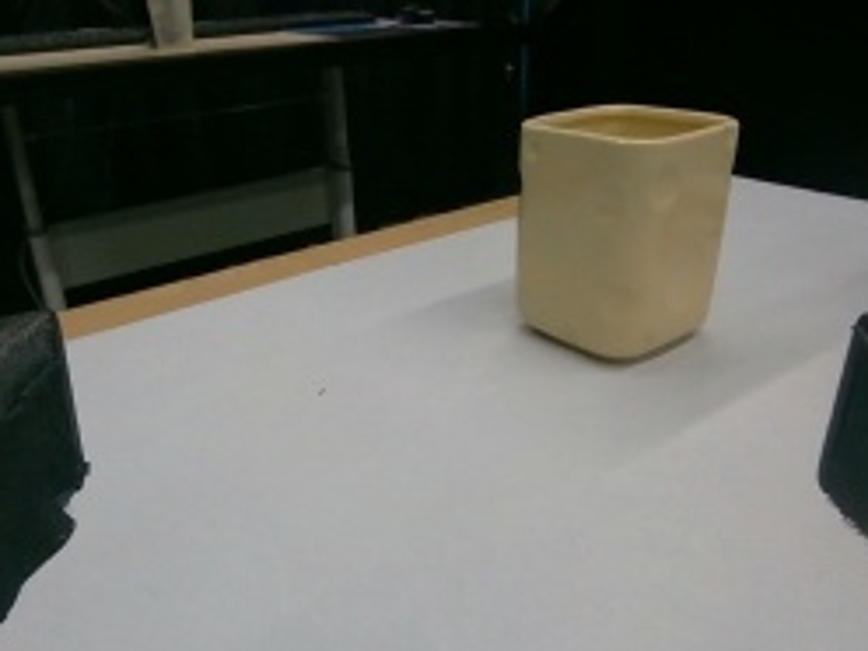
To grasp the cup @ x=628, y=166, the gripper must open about 0.097 m.
